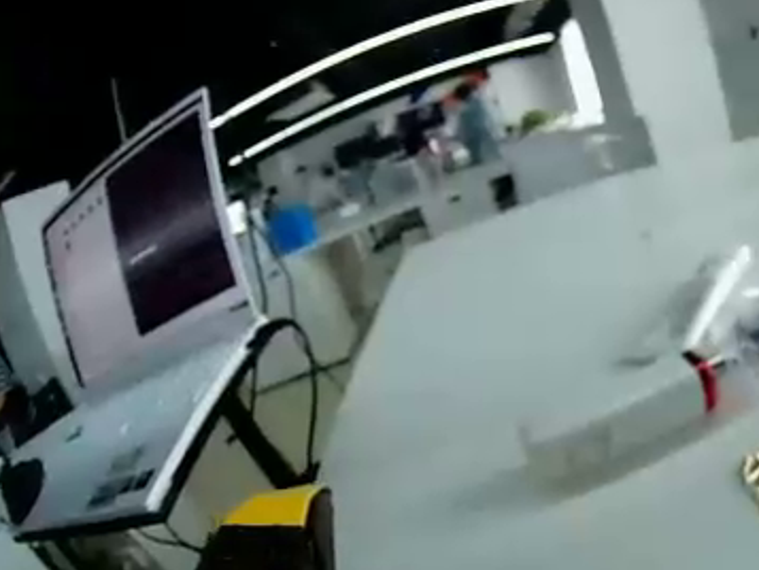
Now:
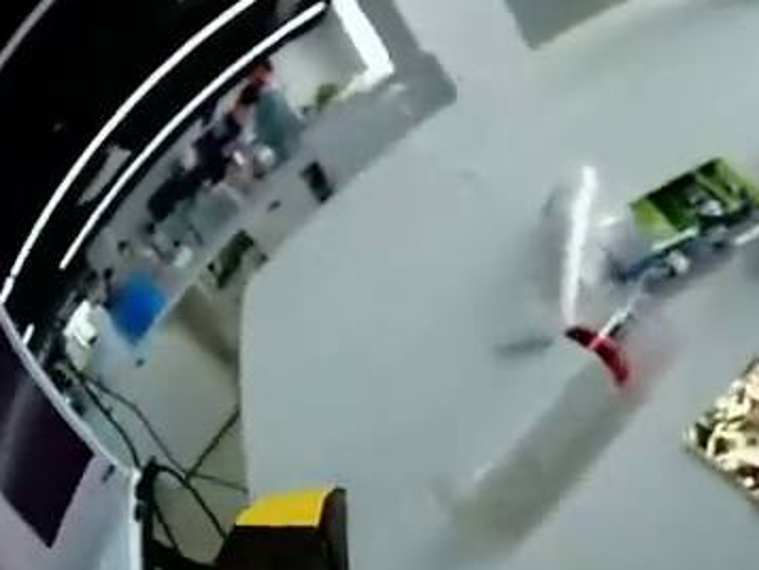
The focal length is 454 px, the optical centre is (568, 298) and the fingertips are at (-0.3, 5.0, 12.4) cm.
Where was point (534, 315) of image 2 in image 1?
[657, 344]
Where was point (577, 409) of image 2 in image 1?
[662, 413]
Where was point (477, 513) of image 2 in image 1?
[549, 457]
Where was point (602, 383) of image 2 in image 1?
[693, 402]
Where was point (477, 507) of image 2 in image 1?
[550, 452]
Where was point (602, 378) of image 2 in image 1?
[695, 397]
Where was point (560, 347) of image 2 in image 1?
[669, 361]
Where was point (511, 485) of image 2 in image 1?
[585, 447]
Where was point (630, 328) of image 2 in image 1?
[731, 368]
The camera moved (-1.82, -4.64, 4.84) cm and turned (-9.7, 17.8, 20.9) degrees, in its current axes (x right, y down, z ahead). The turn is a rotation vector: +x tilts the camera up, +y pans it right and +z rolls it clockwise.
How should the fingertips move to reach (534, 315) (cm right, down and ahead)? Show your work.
Match in image 1: (657, 344)
Lens distortion: small
With the camera's turn undone = (657, 344) rotated by (9.7, -17.8, -20.9) degrees = (514, 259)
Shift in y = 259 − 315 = -56 px
Pixels from centre = 259 − 298 = -39 px
Depth = (focal length × move down − pixels from centre × move ahead) / shift = (454 × (-4.64) − (-39) × 4.84) / (-56) = (-2106.56 − (-188.76)) / (-56) = -1917.8 / (-56) = 34.2 cm
Right of the camera = (x − centre x) × depth / focal length = (534 − 568) × 34.2 / 454 = -2.6 cm
Down from the camera = (y − centre y) × depth / focal length = (315 − 298) × 34.2 / 454 = 1.3 cm
Offset = (right, down, depth) − fingertips = (-2.6, 1.3, 34.2) − (-0.3, 5.0, 12.4) = (-2.3, -3.7, 21.8) cm
Would the fingertips close on that exact spot? no
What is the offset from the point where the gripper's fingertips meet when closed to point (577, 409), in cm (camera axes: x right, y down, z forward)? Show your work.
Match in image 1: (662, 413)
Lens distortion: small
With the camera's turn undone = (662, 413) rotated by (9.7, -17.8, -20.9) degrees = (541, 319)
Shift in y = 319 − 409 = -90 px
Pixels from centre = 319 − 298 = 21 px
Depth = (focal length × move down − pixels from centre × move ahead) / shift = (454 × (-4.64) − 21 × 4.84) / (-90) = (-2106.56 − 101.64) / (-90) = -2208.2 / (-90) = 24.5 cm
Right of the camera ≈ 0.5 cm
Down from the camera ≈ 6.2 cm
Offset = (right, down, depth) − fingertips = (0.5, 6.2, 24.5) − (-0.3, 5.0, 12.4) = (0.8, 1.2, 12.1) cm
Would the fingertips close on that exact spot? no
